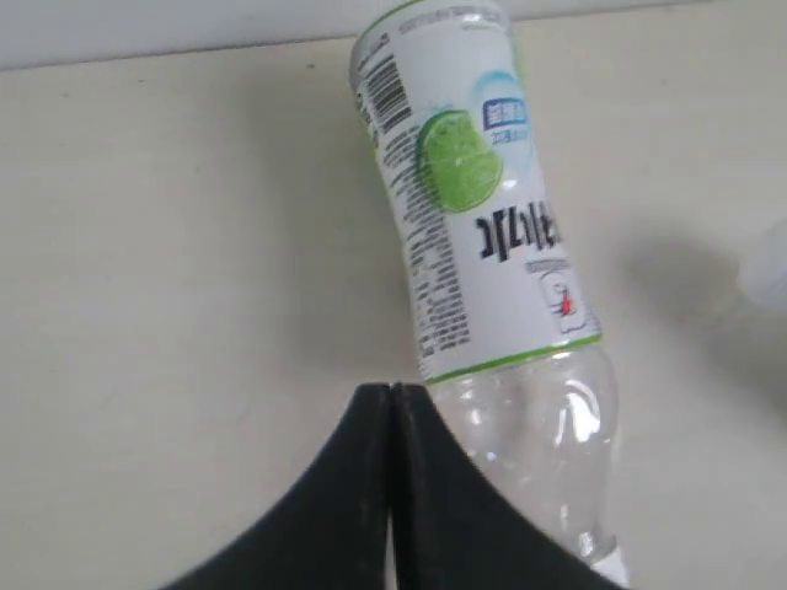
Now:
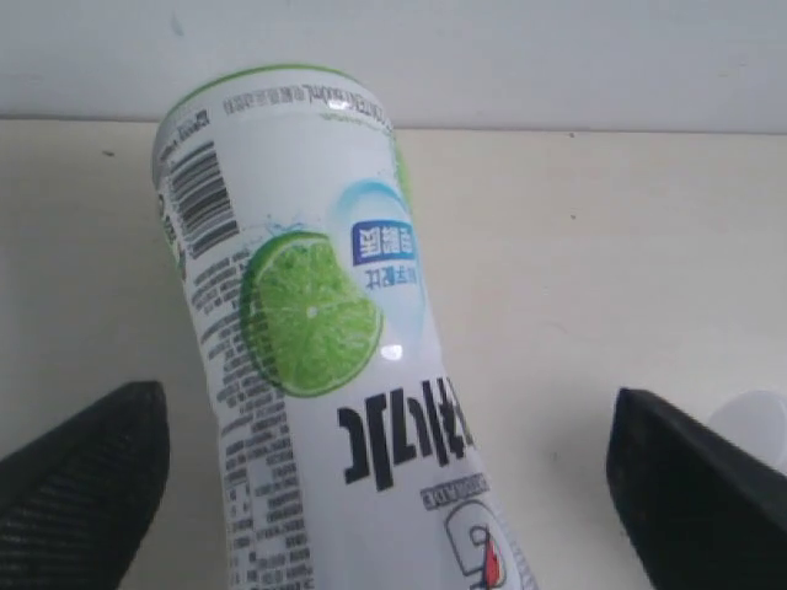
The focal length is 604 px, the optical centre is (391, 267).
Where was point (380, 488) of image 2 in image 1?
[501, 260]
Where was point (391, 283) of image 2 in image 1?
[509, 140]
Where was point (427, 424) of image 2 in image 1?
[531, 227]
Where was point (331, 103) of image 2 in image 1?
[467, 17]
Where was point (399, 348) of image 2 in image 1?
[514, 182]
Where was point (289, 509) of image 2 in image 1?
[449, 274]
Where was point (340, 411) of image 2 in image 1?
[477, 219]
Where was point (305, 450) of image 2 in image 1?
[457, 242]
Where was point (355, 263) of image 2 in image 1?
[485, 128]
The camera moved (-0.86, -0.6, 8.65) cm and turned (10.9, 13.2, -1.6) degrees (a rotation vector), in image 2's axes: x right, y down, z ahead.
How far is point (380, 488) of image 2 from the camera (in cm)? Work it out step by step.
Match in image 1: (501, 260)
Lens distortion: small
Corrected for the turn = (501, 260) rotated by (-10.9, -13.2, 1.6) degrees = (359, 377)
Shift in y = 377 - 488 = -111 px
Pixels from centre = 377 - 267 = 110 px
Depth = (focal length * move down - pixels from centre * move ahead) / shift = (604 * (-0.6) - 110 * 8.65) / (-111) = (-362.4 - 951.5) / (-111) = -1313.9 / (-111) = 11.8 cm
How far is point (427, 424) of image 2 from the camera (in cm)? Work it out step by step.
Match in image 1: (531, 227)
Lens distortion: small
Corrected for the turn = (531, 227) rotated by (-10.9, -13.2, 1.6) degrees = (389, 344)
Shift in y = 344 - 424 = -80 px
Pixels from centre = 344 - 267 = 77 px
Depth = (focal length * move down - pixels from centre * move ahead) / shift = (604 * (-0.6) - 77 * 8.65) / (-80) = (-362.4 - 666.05) / (-80) = -1028.45 / (-80) = 12.9 cm
